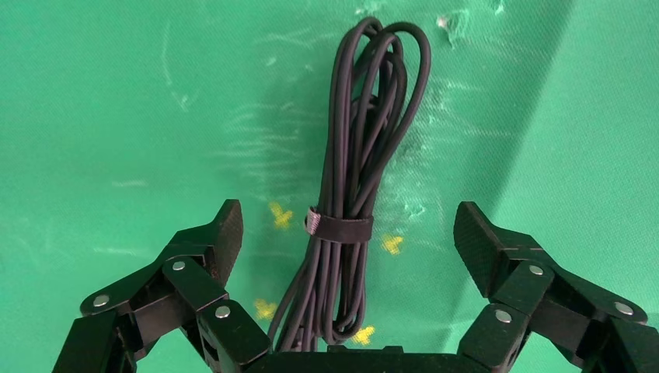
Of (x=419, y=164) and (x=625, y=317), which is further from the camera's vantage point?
(x=419, y=164)

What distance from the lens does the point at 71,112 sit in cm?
19.5

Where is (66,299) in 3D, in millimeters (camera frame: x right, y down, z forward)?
(-194, 85, 256)

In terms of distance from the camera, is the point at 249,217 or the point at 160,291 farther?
the point at 249,217

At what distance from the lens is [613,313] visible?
0.091m

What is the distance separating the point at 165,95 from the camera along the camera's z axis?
0.185m

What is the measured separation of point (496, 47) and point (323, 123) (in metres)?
0.089

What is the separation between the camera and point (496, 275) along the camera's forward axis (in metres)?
0.122

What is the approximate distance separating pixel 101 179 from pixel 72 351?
0.162 m

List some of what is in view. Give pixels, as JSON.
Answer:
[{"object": "data cable", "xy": [353, 178]}]

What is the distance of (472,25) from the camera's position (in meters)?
0.154

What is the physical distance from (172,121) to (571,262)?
24.3cm

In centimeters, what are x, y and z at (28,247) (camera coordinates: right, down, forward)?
(-20.9, 4.3, 24.1)

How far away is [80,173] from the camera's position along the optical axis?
0.693ft

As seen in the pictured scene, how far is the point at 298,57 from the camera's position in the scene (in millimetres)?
169

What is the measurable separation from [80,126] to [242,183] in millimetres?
99

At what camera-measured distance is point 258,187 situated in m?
0.201

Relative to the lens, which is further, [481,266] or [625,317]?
[481,266]
